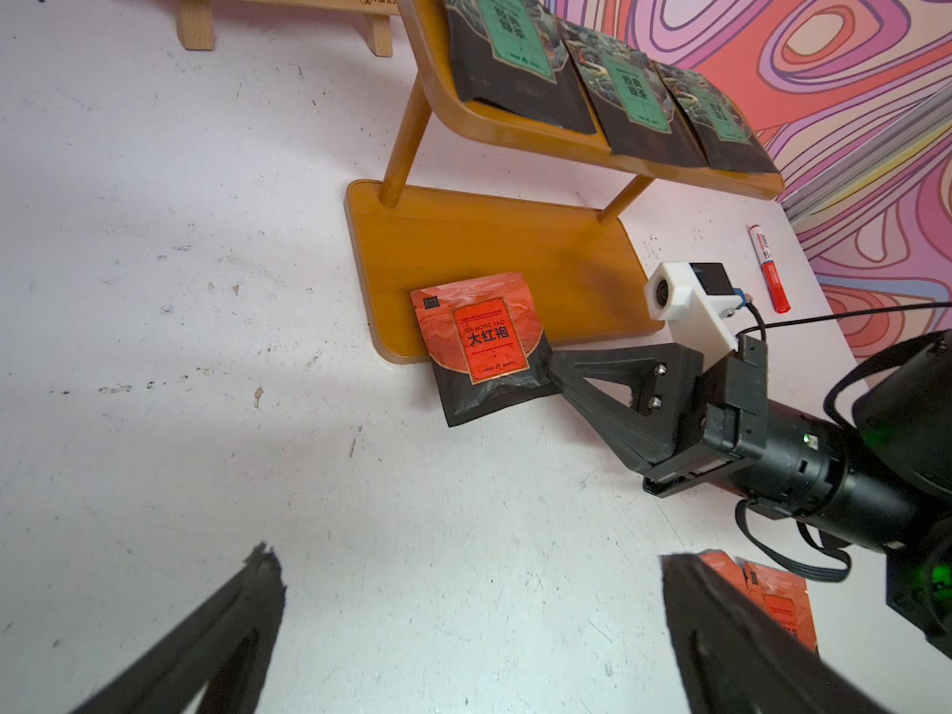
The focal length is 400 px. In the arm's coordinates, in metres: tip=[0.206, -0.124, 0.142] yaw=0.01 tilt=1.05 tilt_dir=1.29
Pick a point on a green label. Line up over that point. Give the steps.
Green label: pixel (512, 31)
Going straight down, the gripper lands at: (353, 585)
Offset right in the picture ≈ 0.007 m
Offset up in the picture ≈ 0.199 m
Picture right, in the arm's axes = (cos(yaw), sin(yaw)) = (cos(0.01), sin(0.01)) = (1.000, 0.010)
Picture up, in the arm's axes = (-sin(yaw), cos(yaw)) = (-0.010, 1.000)
Move = offset right · picture right + offset up · picture up = 0.007 · (1.000, 0.010) + 0.199 · (-0.010, 1.000) = (0.005, 0.199) m
New position = tip + move = (0.206, -0.124) + (0.005, 0.199) = (0.211, 0.075) m
Length of the move = √(0.005² + 0.199²) = 0.199 m
Lined up before moving (within 0.02 m)? 0.199 ≥ 0.02, so no
